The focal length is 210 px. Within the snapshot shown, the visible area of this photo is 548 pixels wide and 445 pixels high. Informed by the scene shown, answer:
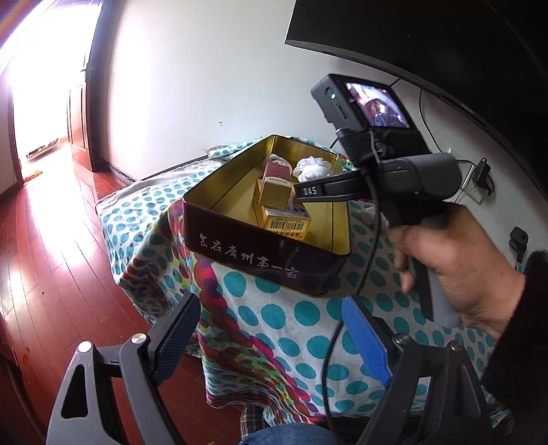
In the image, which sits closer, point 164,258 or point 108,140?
point 164,258

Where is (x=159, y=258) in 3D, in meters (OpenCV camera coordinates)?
(-0.183, 0.037, 0.309)

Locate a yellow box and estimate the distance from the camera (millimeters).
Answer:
(286, 221), 217 millimeters

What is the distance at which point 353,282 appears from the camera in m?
0.215

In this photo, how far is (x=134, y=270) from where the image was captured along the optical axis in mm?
318

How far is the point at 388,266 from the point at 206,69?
0.865 metres

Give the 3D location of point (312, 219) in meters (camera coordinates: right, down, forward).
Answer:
(0.059, -0.024, 0.295)

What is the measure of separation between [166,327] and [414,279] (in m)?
0.170

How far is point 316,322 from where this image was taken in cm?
17.0

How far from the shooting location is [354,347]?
0.156 metres

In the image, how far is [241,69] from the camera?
1.793 ft

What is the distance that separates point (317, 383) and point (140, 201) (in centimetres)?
54.6

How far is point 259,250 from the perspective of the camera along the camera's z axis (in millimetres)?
173

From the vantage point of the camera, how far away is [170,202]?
1.623ft

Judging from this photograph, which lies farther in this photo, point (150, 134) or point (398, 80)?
point (150, 134)

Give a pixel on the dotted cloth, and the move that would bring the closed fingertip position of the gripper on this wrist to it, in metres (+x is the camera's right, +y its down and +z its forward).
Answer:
(284,318), offset (0.012, 0.037, 0.043)

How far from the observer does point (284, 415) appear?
30.8 centimetres

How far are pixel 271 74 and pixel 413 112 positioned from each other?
1.427 ft

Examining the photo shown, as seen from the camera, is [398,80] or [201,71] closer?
[398,80]
